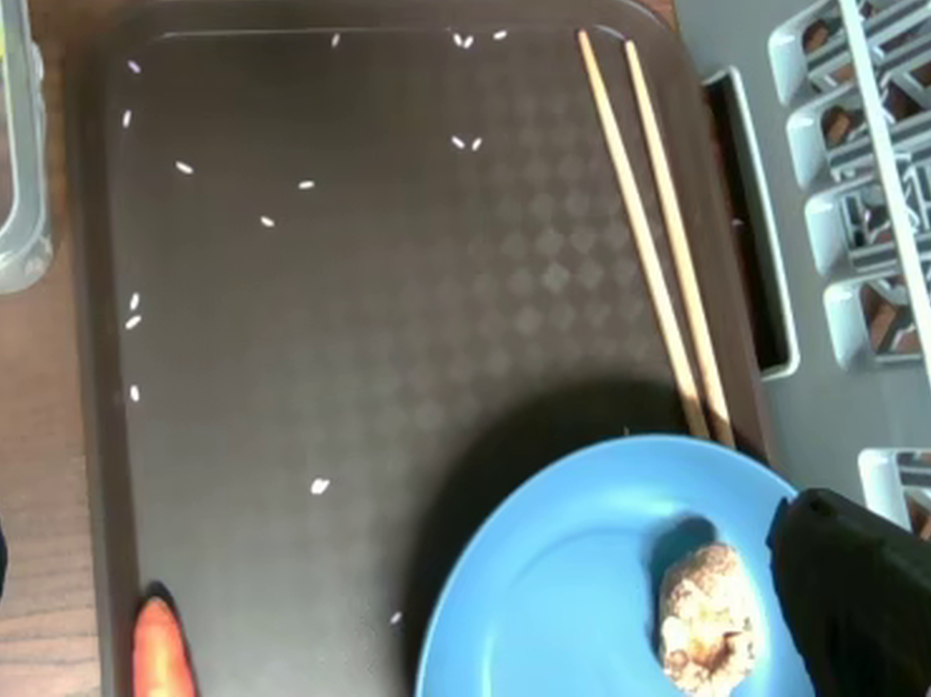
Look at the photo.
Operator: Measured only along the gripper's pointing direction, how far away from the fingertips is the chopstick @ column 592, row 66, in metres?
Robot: 0.338
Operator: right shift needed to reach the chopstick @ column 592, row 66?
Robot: yes
